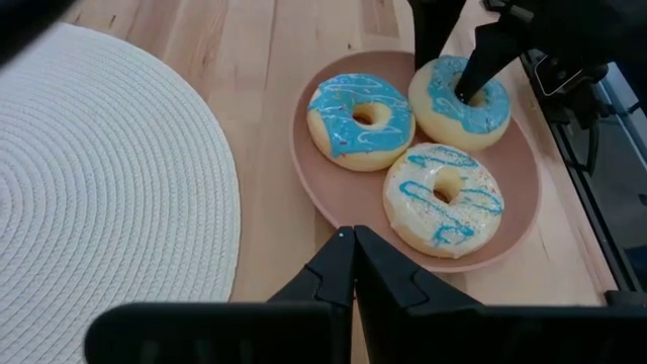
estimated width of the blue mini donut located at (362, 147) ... 7.8 cm
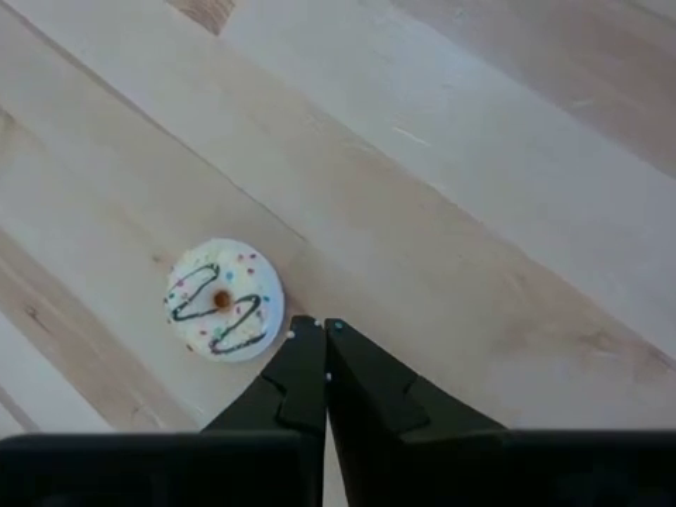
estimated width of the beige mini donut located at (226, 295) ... 4.9 cm
